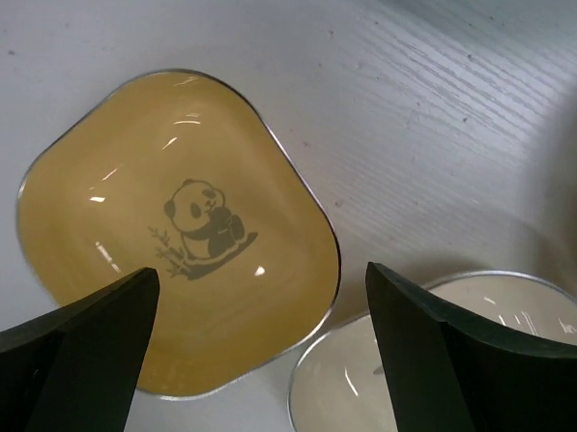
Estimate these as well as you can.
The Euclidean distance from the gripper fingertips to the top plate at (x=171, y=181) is 87 millimeters.
